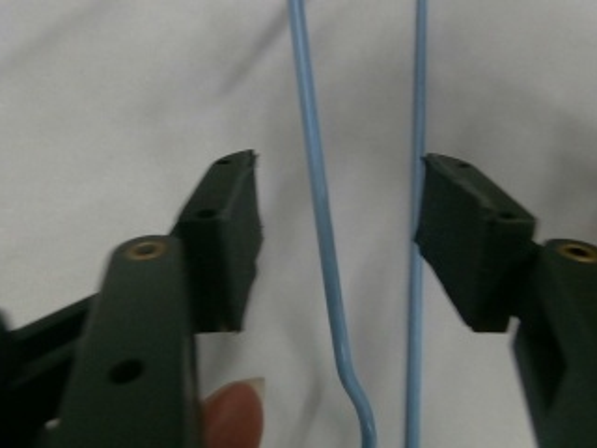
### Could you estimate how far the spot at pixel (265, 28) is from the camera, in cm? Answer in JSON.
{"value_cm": 17}

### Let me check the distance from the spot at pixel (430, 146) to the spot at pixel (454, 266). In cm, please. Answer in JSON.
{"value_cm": 10}

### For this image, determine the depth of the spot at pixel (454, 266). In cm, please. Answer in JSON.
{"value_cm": 9}

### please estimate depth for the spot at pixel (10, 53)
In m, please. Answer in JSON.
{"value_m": 0.13}

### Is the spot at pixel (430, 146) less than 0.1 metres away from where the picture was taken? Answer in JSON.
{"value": false}

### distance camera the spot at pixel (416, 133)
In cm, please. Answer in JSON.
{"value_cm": 18}

